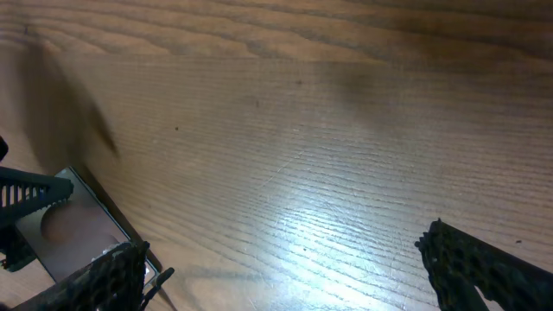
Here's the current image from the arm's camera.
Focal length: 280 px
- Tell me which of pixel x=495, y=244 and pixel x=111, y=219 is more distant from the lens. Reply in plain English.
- Pixel x=111, y=219 is the more distant one.
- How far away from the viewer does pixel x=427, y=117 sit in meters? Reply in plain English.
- Roughly 0.18 meters.
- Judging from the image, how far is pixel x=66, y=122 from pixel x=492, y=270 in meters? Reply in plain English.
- It's about 0.39 meters.
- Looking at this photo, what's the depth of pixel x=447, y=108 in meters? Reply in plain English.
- Looks like 0.17 meters.
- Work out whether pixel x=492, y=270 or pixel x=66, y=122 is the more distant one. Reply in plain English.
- Probably pixel x=66, y=122.
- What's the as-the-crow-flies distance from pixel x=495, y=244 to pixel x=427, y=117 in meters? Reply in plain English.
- Looks like 0.09 meters.
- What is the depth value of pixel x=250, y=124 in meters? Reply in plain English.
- I'd say 0.23 meters.
